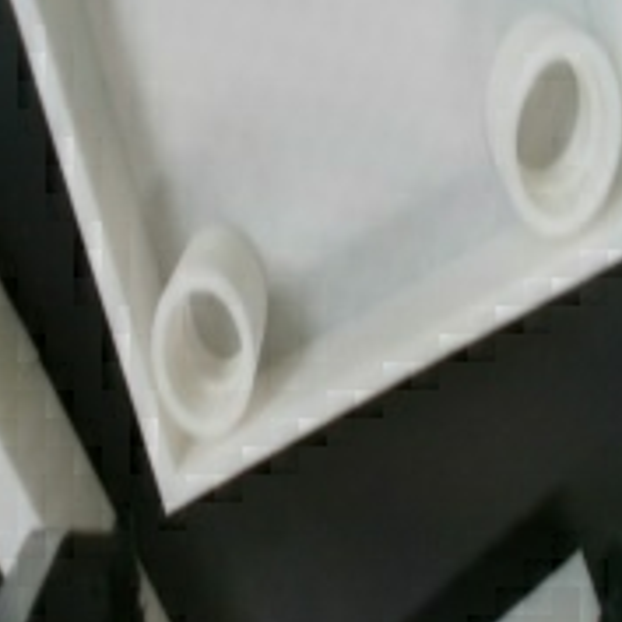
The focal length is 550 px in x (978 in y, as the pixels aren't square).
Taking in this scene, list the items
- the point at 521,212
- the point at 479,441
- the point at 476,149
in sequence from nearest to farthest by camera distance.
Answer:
the point at 521,212, the point at 476,149, the point at 479,441

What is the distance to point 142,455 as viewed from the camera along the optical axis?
0.736ft

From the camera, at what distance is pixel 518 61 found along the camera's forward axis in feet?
0.533

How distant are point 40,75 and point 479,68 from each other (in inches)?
5.40

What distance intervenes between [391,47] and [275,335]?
0.072 metres

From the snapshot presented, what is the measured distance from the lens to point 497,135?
16.8 centimetres

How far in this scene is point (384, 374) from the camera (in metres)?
0.179

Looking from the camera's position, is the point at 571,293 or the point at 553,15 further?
the point at 571,293

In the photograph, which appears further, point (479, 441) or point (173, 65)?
point (479, 441)

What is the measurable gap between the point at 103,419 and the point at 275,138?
95 millimetres

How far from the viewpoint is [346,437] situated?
215 mm

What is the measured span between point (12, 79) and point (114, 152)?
0.130ft

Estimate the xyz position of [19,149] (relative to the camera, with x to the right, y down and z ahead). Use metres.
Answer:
(-0.103, -0.032, 0.201)

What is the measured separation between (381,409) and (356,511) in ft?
0.090

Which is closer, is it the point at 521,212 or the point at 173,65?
the point at 521,212

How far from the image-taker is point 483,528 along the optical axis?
0.219 metres

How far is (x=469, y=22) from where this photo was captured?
0.583 ft

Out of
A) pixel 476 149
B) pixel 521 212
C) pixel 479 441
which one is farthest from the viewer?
pixel 479 441

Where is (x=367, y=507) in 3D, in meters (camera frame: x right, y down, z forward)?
(0.022, 0.044, 0.221)

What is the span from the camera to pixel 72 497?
215 mm

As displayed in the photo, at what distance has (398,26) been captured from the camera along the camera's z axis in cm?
18.0

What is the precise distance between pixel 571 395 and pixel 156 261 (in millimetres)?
155

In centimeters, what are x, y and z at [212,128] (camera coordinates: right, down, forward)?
(-3.4, -3.6, 19.2)
